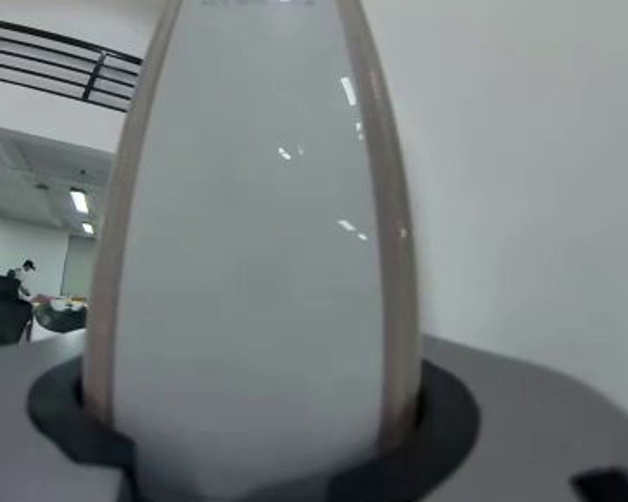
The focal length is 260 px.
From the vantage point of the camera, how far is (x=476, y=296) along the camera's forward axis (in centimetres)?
80.0

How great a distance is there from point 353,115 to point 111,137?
264.1cm

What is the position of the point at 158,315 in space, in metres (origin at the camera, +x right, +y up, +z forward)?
(-0.038, -0.018, 0.060)

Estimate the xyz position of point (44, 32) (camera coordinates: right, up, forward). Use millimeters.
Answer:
(-2765, 2172, 1145)

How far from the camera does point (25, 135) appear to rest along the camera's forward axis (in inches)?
47.48

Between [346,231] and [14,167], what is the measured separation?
13.006ft

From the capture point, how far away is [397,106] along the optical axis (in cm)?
102.6

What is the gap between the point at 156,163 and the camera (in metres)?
0.061

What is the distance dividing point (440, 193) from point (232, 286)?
0.971 m

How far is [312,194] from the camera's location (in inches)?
2.80

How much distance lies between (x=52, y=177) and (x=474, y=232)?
13.099 ft

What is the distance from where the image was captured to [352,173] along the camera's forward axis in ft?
0.237

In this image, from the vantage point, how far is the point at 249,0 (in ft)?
0.213

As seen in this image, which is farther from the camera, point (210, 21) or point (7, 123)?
point (7, 123)

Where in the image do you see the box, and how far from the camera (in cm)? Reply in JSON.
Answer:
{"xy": [251, 224], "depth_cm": 6.8}

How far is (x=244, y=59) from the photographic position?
0.066 meters

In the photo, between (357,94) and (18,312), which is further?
(18,312)

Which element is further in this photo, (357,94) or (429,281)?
(429,281)
